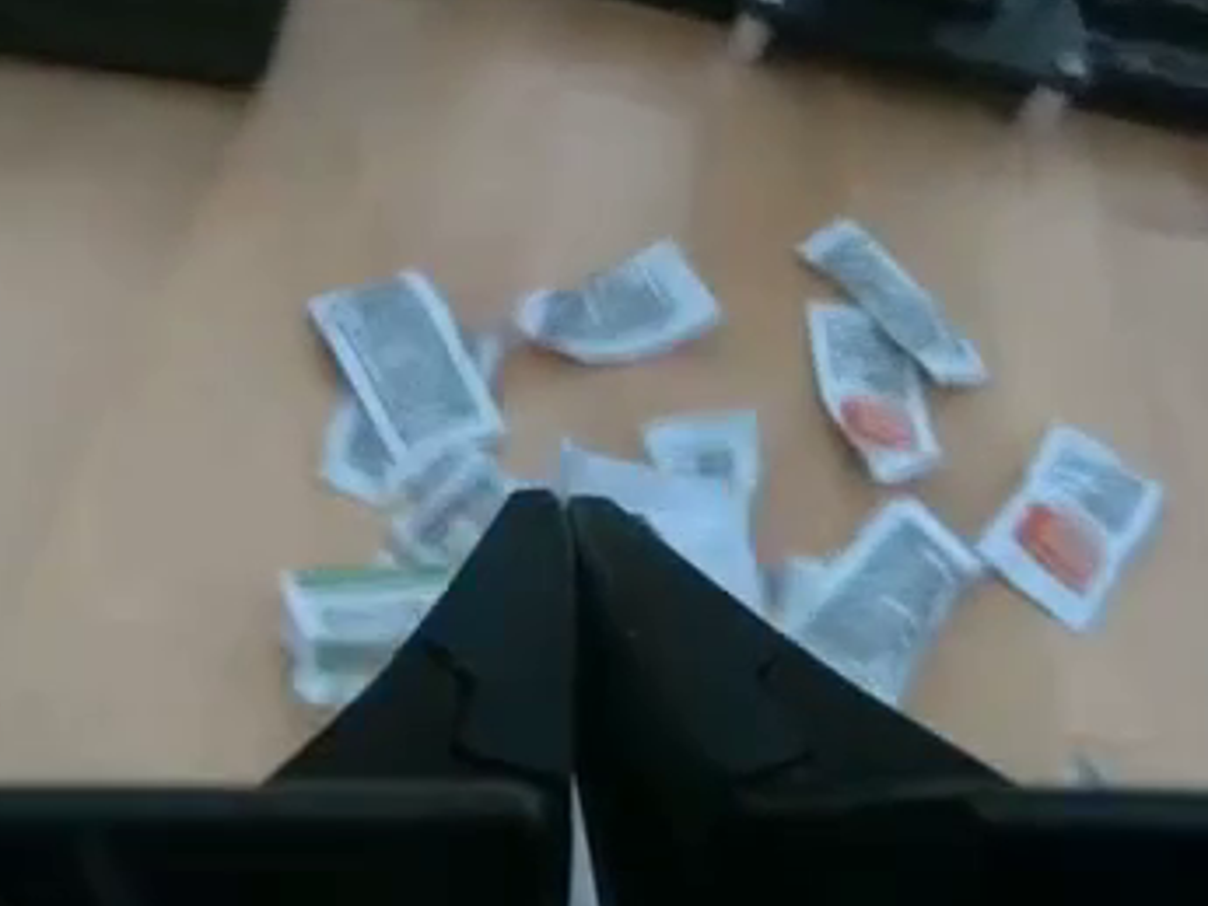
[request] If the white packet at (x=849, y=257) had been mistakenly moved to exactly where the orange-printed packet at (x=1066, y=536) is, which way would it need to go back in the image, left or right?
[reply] left
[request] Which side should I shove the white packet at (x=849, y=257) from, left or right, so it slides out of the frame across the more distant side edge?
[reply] right
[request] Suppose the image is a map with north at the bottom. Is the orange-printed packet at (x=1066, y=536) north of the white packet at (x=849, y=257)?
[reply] yes
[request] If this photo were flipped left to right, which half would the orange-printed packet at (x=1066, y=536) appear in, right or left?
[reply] left
